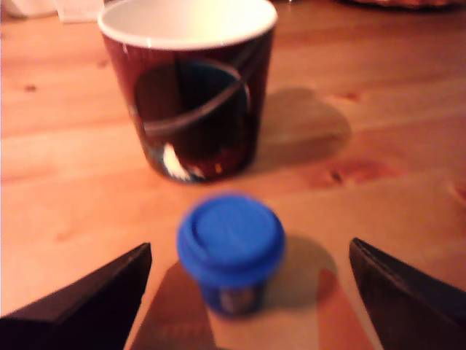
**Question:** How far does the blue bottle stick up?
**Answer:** Around 4.4 cm

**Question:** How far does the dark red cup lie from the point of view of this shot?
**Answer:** Around 13.5 cm

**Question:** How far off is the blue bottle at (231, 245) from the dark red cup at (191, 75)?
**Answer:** Around 7.2 cm

